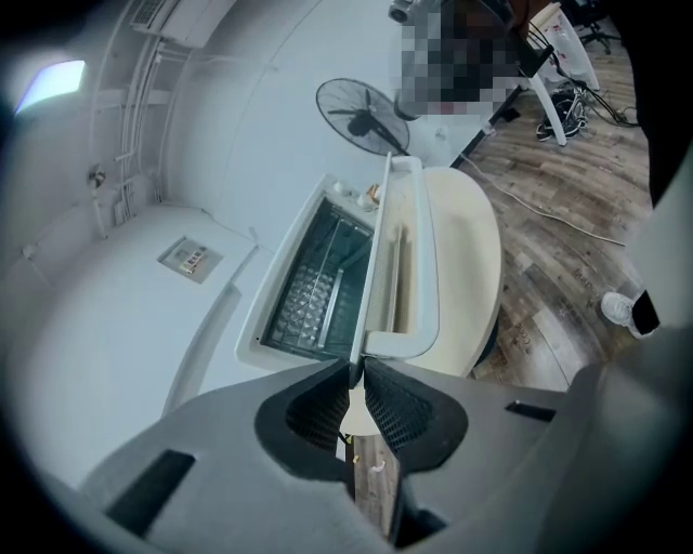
Input: From where this photo was taken, how far away is point x=266, y=180?
A. 1.47 m
B. 0.31 m
C. 0.14 m
D. 0.67 m
Output: A
Input: Which one's nearer, point x=247, y=245 or point x=401, y=139?
A. point x=401, y=139
B. point x=247, y=245
Output: A
Input: Work out how far point x=221, y=219 is from the camera's viewpoint.
A. 2.66 m
B. 1.07 m
C. 1.69 m
Output: C
Input: At what distance from the camera does point x=483, y=243 appear?
A. 0.23 m
B. 0.16 m
Output: A
Input: Depth estimate for point x=325, y=162, please.
A. 1.40 m
B. 2.77 m
Output: A
Input: Distance of point x=276, y=187 from camera < 2.2 m?
A. Yes
B. No
Output: A
